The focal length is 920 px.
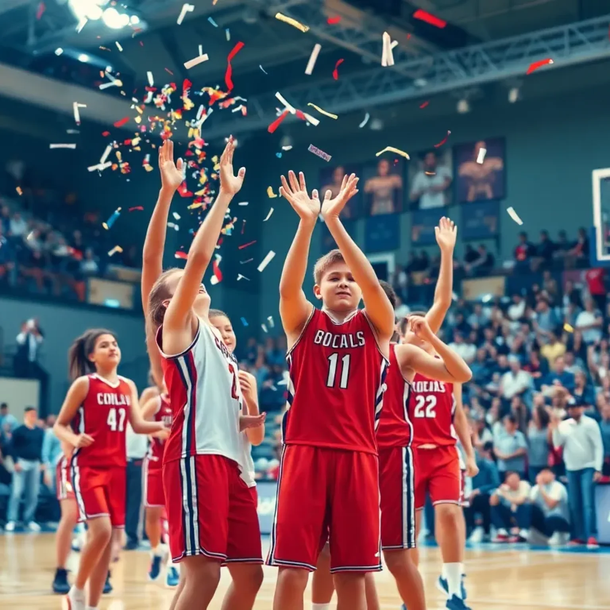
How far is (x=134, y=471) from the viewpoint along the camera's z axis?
13.2m

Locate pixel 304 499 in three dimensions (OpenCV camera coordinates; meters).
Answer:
(0.00, 0.76, 3.58)

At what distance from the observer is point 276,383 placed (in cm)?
1794

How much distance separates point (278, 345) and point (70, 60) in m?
7.89

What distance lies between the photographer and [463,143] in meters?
20.8

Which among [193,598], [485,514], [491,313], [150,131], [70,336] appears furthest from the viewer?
[70,336]

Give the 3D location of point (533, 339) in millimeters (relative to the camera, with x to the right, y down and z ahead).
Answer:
(3903, 587, 15742)

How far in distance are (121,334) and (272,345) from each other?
3.97 m

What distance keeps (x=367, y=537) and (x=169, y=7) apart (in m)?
15.7

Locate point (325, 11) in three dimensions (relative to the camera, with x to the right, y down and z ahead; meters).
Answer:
(0.37, -5.32, 16.69)

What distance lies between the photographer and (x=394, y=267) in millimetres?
20906

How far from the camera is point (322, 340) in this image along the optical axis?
12.5ft

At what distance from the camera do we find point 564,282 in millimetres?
17312

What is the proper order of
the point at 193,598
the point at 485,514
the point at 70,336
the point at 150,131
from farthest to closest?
the point at 70,336
the point at 485,514
the point at 150,131
the point at 193,598

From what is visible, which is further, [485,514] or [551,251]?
[551,251]

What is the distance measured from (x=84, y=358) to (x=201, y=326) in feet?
9.88

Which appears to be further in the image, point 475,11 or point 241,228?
point 241,228

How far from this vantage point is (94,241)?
2223 centimetres

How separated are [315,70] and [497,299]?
22.6ft

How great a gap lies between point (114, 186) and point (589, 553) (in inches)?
636

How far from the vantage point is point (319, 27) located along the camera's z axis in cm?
1708

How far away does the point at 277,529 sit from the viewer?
362 cm

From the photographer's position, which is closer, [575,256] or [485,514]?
[485,514]
